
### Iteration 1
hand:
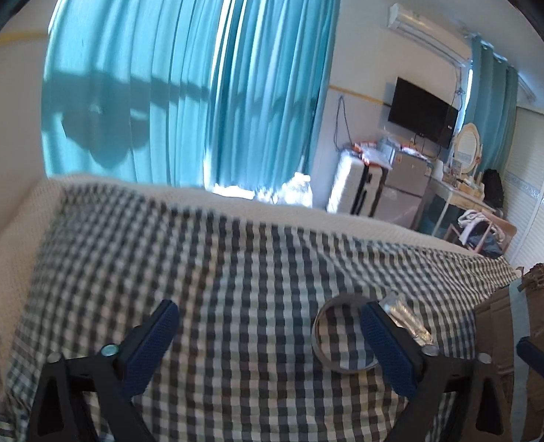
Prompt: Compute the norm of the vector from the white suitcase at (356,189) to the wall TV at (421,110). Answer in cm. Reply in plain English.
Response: I'd say 102.5 cm.

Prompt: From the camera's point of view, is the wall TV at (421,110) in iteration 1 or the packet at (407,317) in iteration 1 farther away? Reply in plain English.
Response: My answer is the wall TV.

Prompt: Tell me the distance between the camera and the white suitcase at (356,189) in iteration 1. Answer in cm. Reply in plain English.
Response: I'd say 158.1 cm.


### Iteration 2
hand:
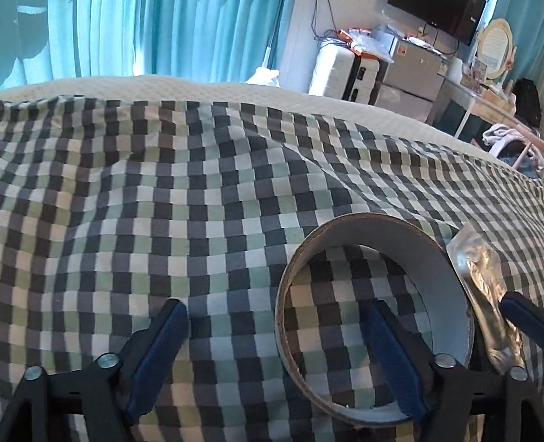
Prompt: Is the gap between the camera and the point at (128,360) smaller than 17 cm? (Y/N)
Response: Y

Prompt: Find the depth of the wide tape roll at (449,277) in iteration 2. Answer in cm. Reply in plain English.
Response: Looks like 11.2 cm.

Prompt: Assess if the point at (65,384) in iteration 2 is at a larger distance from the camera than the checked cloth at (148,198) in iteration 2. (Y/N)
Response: N

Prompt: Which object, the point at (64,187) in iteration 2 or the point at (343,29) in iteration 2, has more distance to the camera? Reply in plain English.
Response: the point at (343,29) in iteration 2

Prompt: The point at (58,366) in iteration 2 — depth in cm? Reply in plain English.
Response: About 9.0 cm from the camera.

